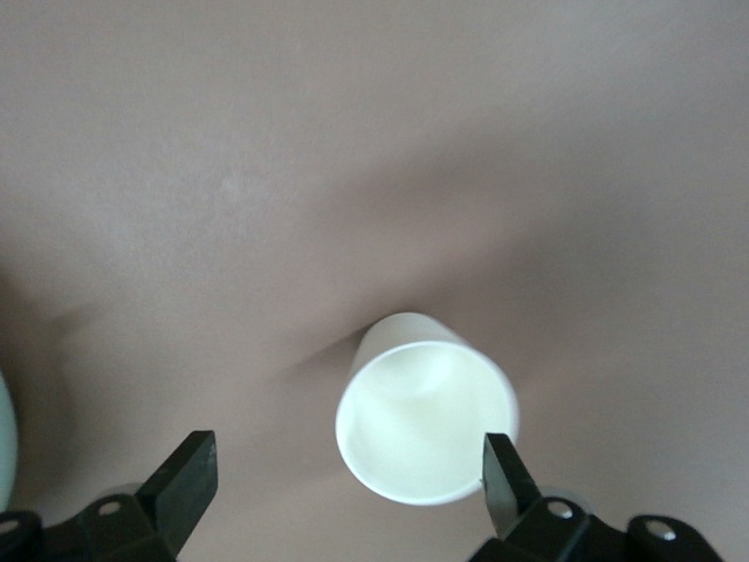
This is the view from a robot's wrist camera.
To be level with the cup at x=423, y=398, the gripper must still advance 107 mm.
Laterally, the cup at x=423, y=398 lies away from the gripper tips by 37 mm to the right.
